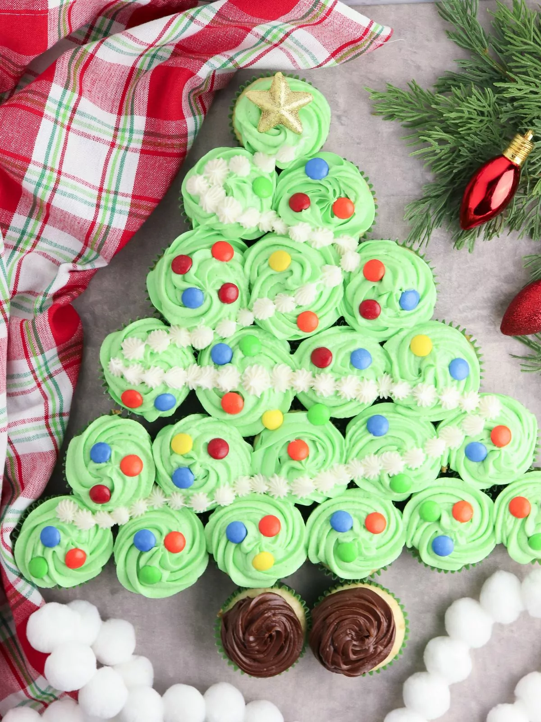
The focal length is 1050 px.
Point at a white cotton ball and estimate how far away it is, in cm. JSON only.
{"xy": [52, 627], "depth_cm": 70.4}
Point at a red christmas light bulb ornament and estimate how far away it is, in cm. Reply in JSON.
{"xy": [495, 183], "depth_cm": 66.3}
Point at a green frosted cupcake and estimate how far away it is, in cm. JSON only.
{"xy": [246, 381], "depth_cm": 67.9}
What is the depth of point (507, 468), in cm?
68.8
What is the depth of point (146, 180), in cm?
71.9
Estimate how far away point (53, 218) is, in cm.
71.8
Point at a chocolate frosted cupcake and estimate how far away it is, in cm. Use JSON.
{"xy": [357, 629], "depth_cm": 68.4}
